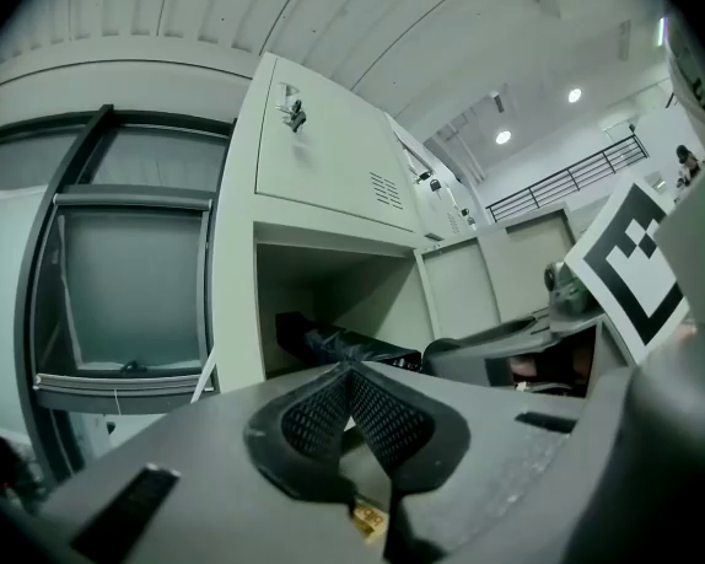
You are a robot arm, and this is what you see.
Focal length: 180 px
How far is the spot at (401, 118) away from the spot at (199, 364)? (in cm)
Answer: 223
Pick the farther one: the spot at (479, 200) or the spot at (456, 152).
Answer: spot at (479, 200)
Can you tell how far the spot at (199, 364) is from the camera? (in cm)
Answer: 64
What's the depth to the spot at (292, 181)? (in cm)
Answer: 18
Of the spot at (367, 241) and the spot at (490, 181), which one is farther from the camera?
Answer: spot at (490, 181)
